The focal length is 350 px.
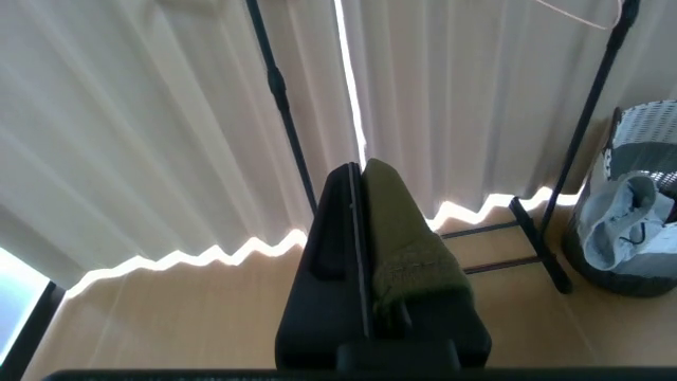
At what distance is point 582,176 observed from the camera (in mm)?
1289

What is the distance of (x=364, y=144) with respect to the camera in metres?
1.126

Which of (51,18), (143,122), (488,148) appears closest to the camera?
(51,18)

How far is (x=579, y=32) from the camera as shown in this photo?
917mm

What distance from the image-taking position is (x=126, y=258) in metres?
1.478

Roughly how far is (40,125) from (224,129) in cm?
51.2

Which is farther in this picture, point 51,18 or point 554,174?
point 554,174

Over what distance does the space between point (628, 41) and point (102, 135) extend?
4.922 ft

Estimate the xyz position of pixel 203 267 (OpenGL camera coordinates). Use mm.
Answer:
(-573, -331, -1473)

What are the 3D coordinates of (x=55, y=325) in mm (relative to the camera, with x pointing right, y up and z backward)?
(-1163, -561, -1414)

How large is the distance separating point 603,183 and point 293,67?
84.5 centimetres

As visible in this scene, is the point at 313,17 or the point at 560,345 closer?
the point at 313,17

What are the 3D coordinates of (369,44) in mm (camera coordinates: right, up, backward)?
(80, 368, -887)

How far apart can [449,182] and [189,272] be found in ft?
3.703

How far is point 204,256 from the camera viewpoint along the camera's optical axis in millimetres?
1498

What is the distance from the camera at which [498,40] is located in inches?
35.72

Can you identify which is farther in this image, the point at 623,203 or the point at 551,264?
the point at 551,264

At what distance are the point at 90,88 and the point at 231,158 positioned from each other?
15.83 inches

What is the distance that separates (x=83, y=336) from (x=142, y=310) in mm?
239

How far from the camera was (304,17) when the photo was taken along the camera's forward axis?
0.831m

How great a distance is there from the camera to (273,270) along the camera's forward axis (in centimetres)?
140.5

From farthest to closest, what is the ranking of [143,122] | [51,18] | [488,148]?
[488,148] → [143,122] → [51,18]

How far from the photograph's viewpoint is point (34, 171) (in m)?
1.094
